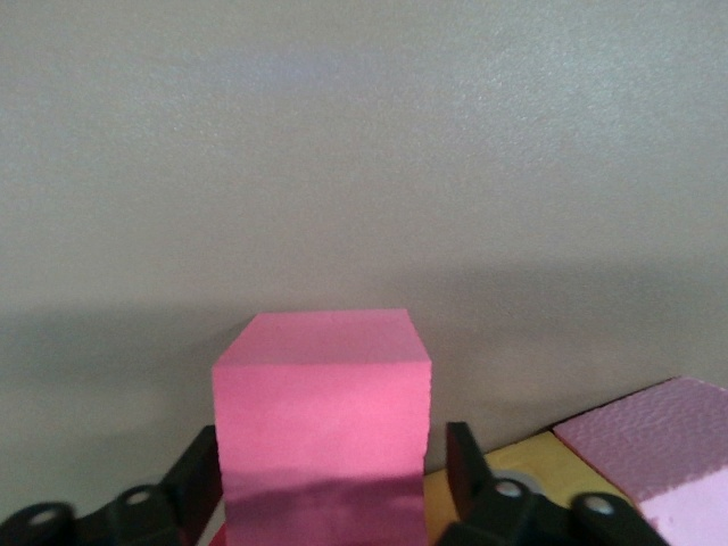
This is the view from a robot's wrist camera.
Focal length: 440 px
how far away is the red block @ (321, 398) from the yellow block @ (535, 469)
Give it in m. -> roughly 0.092 meters
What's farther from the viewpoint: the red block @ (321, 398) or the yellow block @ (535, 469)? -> the yellow block
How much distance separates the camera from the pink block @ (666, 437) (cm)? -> roughly 14.6 centimeters
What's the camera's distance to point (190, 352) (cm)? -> roughly 17.9 centimeters
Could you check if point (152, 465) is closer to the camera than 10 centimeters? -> no
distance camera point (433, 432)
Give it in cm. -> roughly 18.5 centimeters
